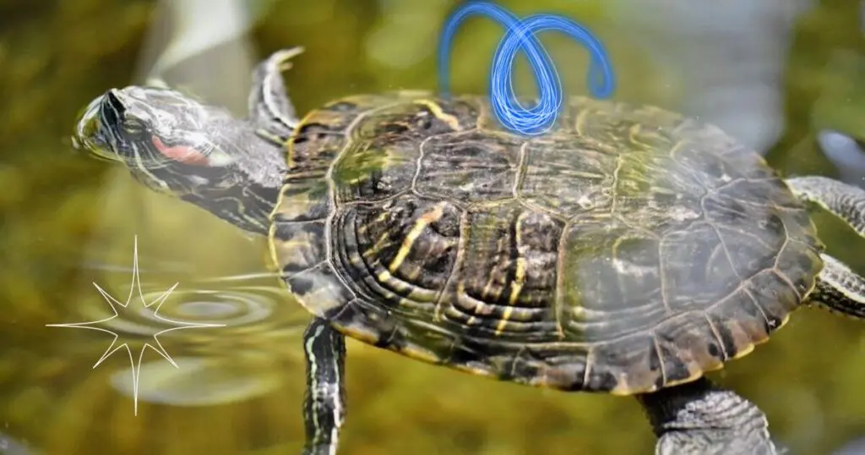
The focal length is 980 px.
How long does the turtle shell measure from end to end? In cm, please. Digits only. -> 19.0
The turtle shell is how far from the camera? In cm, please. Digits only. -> 33.7
